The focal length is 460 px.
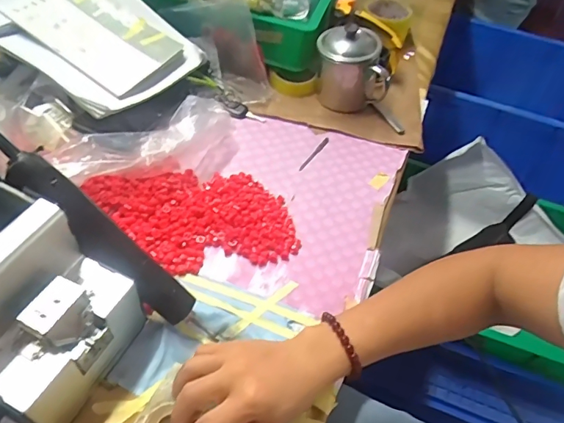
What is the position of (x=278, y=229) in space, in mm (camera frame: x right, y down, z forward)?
(-4, 21, 546)

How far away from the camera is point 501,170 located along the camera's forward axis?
1070 mm

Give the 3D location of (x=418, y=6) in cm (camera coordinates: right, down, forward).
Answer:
(35.1, -52.5, 116.9)

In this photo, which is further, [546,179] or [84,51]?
[546,179]

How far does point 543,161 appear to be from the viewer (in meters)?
1.150

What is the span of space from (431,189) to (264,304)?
2.315 ft

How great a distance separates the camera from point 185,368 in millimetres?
360

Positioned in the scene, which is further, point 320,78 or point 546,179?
point 546,179

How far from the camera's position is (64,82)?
62.7cm

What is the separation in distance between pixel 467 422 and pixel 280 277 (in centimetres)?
57.1

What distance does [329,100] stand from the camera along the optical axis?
763 mm

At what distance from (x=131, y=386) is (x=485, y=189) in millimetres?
905

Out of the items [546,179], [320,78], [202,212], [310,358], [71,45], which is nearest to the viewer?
[310,358]

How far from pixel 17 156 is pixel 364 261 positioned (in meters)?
0.368

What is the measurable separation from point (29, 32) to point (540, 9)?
4.823 ft

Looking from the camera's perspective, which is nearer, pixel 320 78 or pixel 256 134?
pixel 256 134

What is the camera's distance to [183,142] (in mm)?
556

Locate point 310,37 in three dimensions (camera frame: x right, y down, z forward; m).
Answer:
(0.046, -0.282, 0.740)

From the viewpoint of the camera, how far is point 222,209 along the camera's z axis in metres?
0.553

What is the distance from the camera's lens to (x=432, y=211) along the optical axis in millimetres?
1056

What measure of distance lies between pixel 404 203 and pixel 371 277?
0.576 metres

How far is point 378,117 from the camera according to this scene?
744mm

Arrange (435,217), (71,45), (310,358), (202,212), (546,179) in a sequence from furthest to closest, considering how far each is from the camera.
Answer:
(546,179)
(435,217)
(71,45)
(202,212)
(310,358)
